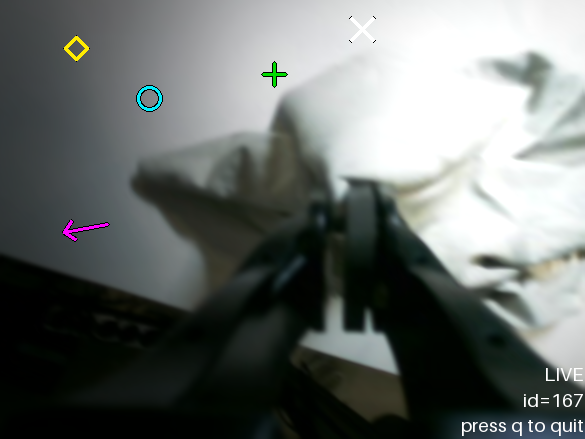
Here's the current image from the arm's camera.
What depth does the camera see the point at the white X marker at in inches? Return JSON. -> {"value_in": 11.2}
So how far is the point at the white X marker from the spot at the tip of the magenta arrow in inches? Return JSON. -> {"value_in": 10.0}
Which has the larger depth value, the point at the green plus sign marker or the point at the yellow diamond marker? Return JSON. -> {"value": "point at the green plus sign marker"}
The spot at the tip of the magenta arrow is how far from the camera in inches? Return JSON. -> {"value_in": 8.1}
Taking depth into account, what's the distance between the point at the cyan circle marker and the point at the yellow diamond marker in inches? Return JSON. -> {"value_in": 1.7}
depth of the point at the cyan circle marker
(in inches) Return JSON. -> {"value_in": 8.9}
